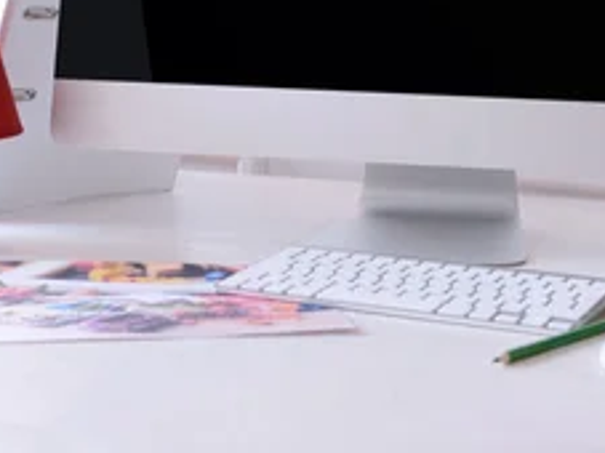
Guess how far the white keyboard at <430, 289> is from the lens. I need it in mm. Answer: Depth: 1660 millimetres.
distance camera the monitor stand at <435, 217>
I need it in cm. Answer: Approximately 187.5 centimetres.
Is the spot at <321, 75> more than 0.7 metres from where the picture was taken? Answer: Yes.
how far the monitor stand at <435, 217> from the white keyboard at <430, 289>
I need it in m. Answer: It's about 0.216 metres.
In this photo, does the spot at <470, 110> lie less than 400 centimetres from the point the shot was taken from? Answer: Yes.
